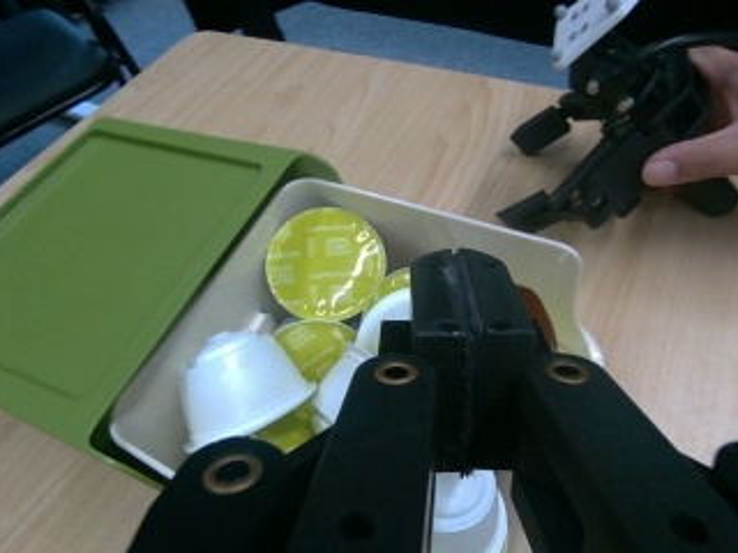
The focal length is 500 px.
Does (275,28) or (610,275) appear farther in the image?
(275,28)

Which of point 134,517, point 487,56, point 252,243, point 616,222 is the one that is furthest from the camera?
point 487,56

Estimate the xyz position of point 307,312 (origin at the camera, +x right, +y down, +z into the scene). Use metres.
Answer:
(-0.026, 0.016, 0.221)

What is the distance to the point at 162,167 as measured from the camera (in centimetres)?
23.8

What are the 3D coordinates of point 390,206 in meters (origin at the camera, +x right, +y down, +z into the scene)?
(0.010, -0.030, 0.217)

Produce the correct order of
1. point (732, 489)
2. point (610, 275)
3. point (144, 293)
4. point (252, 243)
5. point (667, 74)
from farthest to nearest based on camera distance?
point (610, 275) → point (667, 74) → point (252, 243) → point (144, 293) → point (732, 489)

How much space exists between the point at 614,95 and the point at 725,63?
0.06 metres

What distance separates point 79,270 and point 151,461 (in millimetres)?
89

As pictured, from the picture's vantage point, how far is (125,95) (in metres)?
0.53

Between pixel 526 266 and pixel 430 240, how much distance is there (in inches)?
1.73

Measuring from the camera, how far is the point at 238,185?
220mm

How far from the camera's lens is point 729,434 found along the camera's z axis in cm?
24.0

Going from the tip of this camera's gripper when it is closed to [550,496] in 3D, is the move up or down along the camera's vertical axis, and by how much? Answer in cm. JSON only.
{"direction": "down", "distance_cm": 2.5}

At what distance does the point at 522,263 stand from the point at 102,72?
98.1 cm

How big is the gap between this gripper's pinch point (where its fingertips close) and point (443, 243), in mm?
110

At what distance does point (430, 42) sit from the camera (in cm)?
154.4

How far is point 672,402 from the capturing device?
25.4 cm

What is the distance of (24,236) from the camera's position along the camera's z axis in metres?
0.23

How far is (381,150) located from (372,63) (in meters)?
0.13

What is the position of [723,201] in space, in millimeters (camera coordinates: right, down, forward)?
(229, -49, 306)

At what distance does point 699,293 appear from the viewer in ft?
0.94

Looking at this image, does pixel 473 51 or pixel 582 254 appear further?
pixel 473 51

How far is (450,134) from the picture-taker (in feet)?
1.35

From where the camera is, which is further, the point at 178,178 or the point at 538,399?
the point at 178,178

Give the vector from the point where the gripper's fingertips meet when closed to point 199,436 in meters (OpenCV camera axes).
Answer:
(-0.077, 0.049, 0.067)

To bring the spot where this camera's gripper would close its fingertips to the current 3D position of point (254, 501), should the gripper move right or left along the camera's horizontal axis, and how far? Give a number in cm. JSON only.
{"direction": "left", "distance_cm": 3.0}

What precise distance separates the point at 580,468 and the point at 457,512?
0.12 metres
